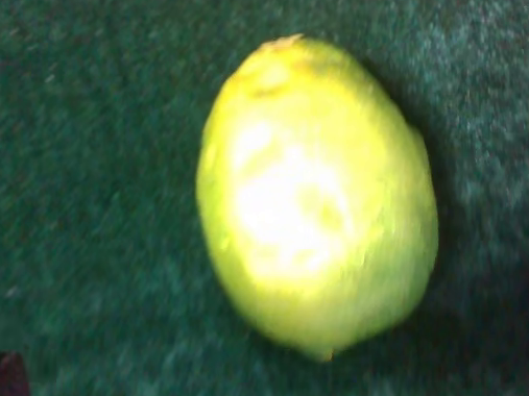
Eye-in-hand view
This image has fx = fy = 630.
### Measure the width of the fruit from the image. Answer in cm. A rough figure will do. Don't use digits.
Six centimetres.

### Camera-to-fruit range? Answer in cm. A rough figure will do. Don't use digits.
Fifteen centimetres.

